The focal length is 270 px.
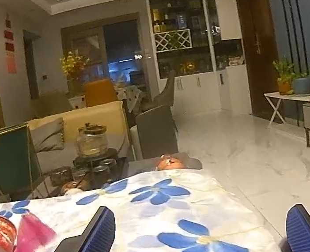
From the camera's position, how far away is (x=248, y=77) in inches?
164.29

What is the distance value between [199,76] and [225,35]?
36.51 inches

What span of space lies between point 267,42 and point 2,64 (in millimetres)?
3637

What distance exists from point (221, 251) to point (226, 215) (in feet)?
0.250

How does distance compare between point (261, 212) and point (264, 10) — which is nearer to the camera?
point (261, 212)

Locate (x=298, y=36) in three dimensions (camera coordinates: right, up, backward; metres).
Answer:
(1.461, 0.972, -2.490)

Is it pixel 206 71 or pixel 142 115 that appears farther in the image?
pixel 206 71

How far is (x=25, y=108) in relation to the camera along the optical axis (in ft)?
13.062

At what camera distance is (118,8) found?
4.734m

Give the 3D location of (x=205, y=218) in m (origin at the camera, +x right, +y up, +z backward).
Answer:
(0.056, -0.107, -0.300)

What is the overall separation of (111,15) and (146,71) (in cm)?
126.3

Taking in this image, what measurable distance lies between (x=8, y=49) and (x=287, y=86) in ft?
12.255

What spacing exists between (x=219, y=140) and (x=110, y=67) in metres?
2.837

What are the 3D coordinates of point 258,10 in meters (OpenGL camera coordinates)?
(1.383, 1.643, -3.392)

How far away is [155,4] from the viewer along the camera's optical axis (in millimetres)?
4686

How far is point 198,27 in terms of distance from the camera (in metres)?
4.708

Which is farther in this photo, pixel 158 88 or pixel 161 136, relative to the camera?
pixel 158 88

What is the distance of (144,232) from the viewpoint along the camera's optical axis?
0.925ft

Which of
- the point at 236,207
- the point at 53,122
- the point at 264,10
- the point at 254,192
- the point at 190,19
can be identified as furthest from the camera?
the point at 190,19

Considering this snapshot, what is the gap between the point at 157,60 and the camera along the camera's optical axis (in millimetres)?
4833

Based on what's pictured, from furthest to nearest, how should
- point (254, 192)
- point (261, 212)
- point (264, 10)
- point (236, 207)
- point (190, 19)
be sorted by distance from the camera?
point (190, 19), point (264, 10), point (254, 192), point (261, 212), point (236, 207)

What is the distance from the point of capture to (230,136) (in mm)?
2948

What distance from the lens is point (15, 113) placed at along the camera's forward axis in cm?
360.9
